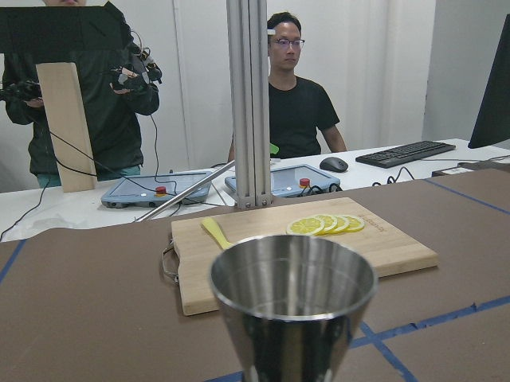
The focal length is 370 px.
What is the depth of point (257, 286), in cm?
15.5
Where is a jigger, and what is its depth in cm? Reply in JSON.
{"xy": [292, 294], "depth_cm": 15.8}
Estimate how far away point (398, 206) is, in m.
0.69
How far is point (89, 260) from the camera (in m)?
0.54
